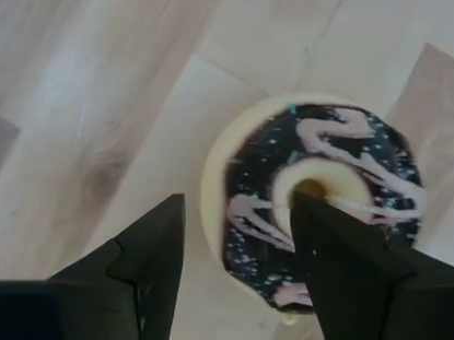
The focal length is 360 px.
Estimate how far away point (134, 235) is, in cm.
7.5
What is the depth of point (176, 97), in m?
0.143
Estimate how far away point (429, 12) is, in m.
0.156
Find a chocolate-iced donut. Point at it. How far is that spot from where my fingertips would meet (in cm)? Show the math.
Where the fingertips would meet: pixel (243, 208), depth ≈ 11.0 cm
Chocolate-iced donut: pixel (309, 143), depth ≈ 12.0 cm
Forward = object depth - fingertip depth = 12.0 - 11.0 = 1.0 cm
Right of the fingertips ≈ 2.3 cm
Down from the fingertips ≈ -2.0 cm
Total distance = √(forward² + right² + down²) = √(1.0² + 2.3² + (-2.0)²) = 3.2 cm
